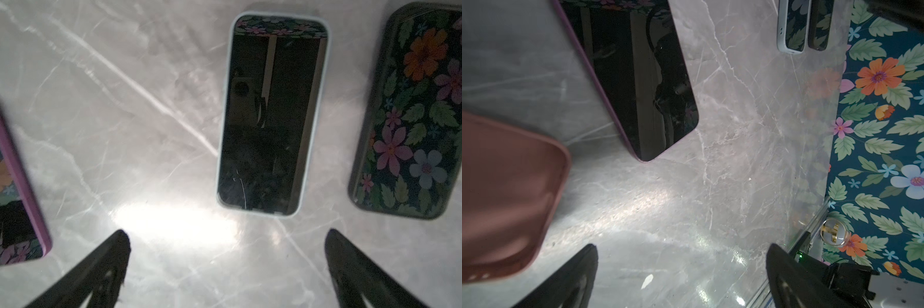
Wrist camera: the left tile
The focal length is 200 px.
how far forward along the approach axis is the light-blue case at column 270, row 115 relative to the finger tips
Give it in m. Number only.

0.082

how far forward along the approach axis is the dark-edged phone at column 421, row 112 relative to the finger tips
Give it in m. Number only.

0.071

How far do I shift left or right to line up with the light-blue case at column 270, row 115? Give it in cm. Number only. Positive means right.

+4.0

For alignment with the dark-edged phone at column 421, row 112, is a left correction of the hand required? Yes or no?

No

